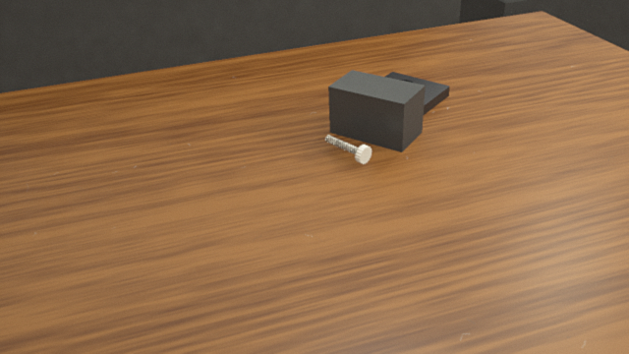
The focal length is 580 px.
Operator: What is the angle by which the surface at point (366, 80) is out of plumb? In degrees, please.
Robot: 90 deg.
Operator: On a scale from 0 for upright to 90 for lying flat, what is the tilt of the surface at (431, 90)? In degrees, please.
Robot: 89 deg.
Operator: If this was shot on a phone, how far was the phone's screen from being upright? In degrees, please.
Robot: 33 deg.
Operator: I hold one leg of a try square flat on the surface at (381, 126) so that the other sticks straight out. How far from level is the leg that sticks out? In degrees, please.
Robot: 0 deg.
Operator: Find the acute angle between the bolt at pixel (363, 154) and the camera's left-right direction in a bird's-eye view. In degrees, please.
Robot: 45 deg.
